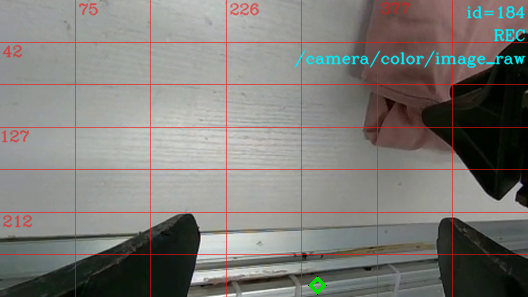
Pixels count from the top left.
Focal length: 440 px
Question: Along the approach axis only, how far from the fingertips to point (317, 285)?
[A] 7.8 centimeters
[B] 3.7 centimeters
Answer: A

